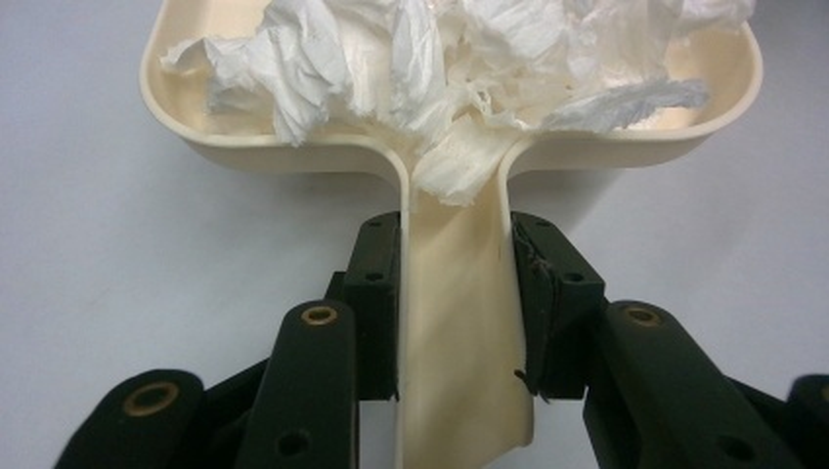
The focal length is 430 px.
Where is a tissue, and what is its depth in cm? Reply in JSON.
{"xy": [452, 73], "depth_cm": 9.9}
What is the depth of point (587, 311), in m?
0.07
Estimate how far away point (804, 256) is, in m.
0.15
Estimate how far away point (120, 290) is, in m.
0.16
